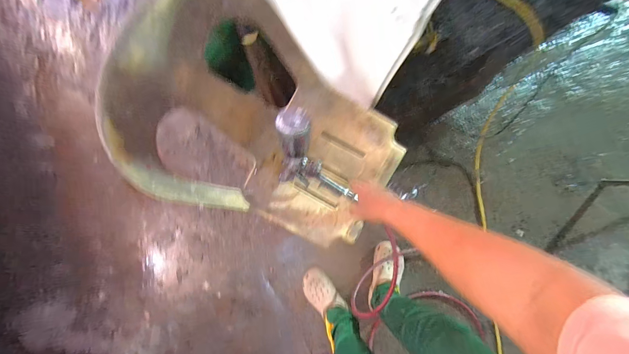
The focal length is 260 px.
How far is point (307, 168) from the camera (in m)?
0.615
